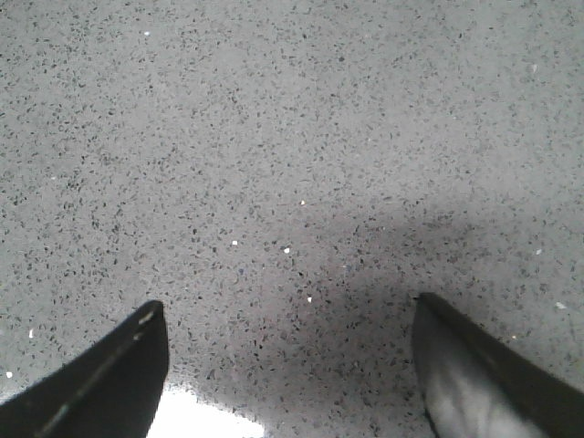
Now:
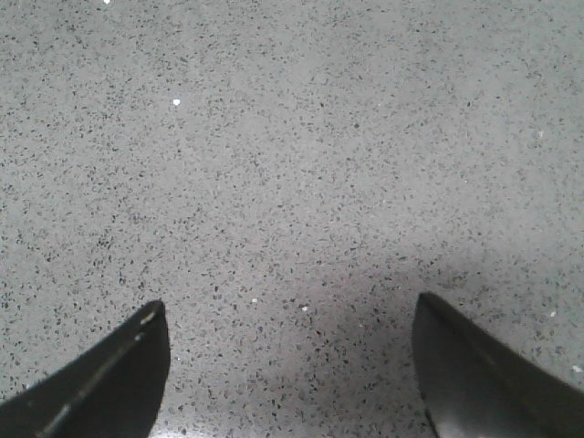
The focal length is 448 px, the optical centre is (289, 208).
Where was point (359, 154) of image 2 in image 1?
[343, 90]
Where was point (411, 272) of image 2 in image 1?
[395, 212]
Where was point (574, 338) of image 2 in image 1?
[559, 276]
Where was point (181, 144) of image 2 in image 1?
[152, 79]
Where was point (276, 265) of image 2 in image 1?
[256, 207]
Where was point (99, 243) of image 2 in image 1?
[69, 185]
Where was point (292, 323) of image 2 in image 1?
[274, 265]
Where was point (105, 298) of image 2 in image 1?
[77, 242]
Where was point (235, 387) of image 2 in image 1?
[217, 329]
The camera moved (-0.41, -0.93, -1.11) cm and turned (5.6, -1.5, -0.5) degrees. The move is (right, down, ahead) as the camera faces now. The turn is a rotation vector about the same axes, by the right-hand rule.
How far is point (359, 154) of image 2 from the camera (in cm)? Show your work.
Match in image 1: (343, 90)
Lens distortion: small
With the camera's turn undone = (343, 90) rotated by (-5.6, 1.5, 0.5) degrees = (355, 136)
Parallax in y = 136 − 154 = -18 px
Pixels from centre = 136 − 208 = -72 px
Depth = (focal length × move down − pixels from centre × move ahead) ÷ parallax = (448 × (-0.93) − (-72) × (-1.11)) ÷ (-18) = (-416.64 − 79.92) ÷ (-18) = -496.56 ÷ (-18) = 27.6 cm
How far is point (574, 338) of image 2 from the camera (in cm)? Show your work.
Match in image 1: (559, 276)
Lens distortion: small
With the camera's turn undone = (559, 276) rotated by (-5.6, 1.5, 0.5) degrees = (580, 326)
Parallax in y = 326 − 338 = -12 px
Pixels from centre = 326 − 208 = 118 px
Depth = (focal length × move down − pixels from centre × move ahead) ÷ parallax = (448 × (-0.93) − 118 × (-1.11)) ÷ (-12) = (-416.64 − (-130.98)) ÷ (-12) = -285.66 ÷ (-12) = 23.8 cm
